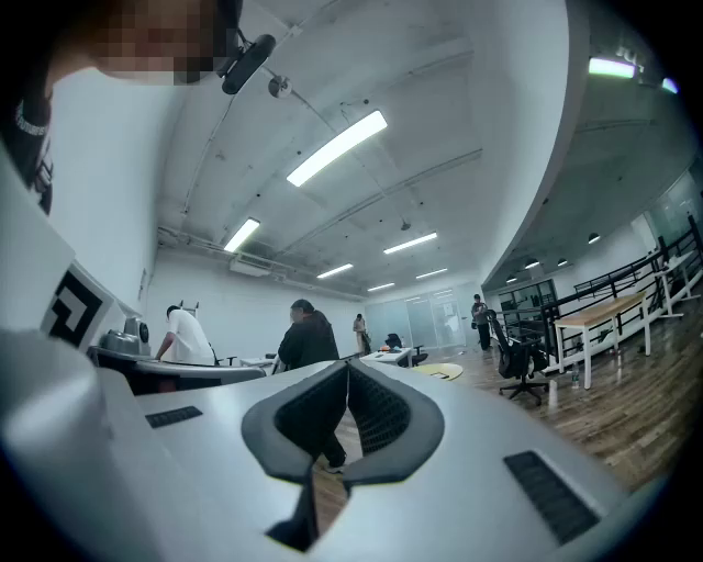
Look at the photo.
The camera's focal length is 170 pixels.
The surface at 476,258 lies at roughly 529.8 cm from the camera.
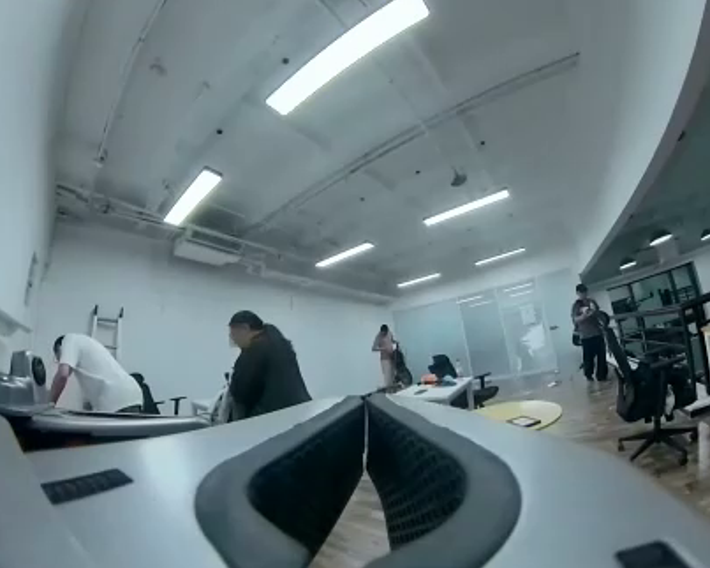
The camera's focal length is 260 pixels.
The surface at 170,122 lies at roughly 205.8 cm from the camera.
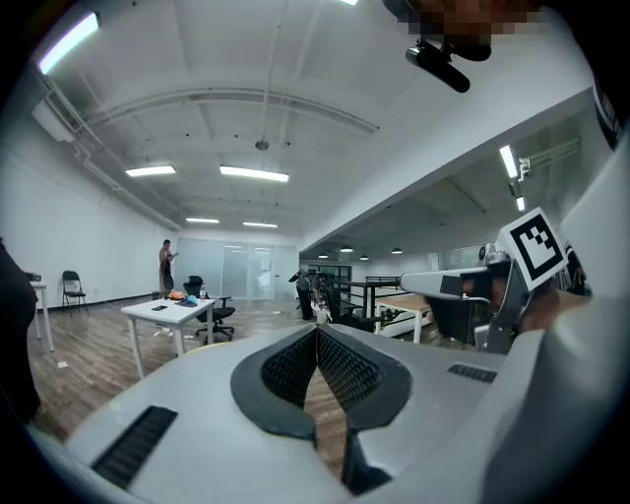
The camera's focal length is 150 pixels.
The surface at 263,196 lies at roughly 477.3 cm from the camera.
